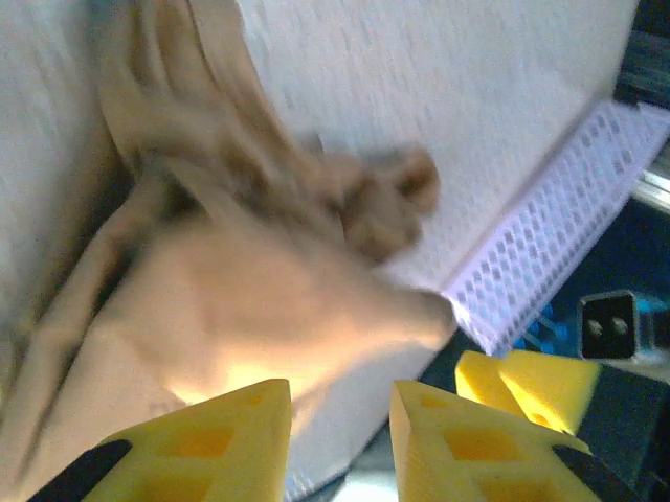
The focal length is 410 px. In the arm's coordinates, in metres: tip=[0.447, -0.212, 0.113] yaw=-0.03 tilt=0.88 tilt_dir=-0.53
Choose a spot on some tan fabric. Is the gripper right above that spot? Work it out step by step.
Tan fabric: at (257, 234)
Where the gripper would land: (170, 236)
Offset right in the picture ≈ 0.024 m
Offset up in the picture ≈ -0.009 m
Picture right, in the arm's axes = (cos(yaw), sin(yaw)) = (cos(-0.03), sin(-0.03)) = (1.000, -0.030)
Picture up, in the arm's axes = (-sin(yaw), cos(yaw)) = (0.030, 1.000)
Move = offset right × picture right + offset up × picture up = 0.024 × (1.000, -0.030) + (-0.009) × (0.030, 1.000) = (0.024, -0.010) m
Goal = tip + move = (0.447, -0.212) + (0.024, -0.010) = (0.471, -0.222) m
Distance to move = √(0.024² + (-0.010)²) = 0.026 m
Lined up (within 0.02 m)? 0.026 ≥ 0.02, so no
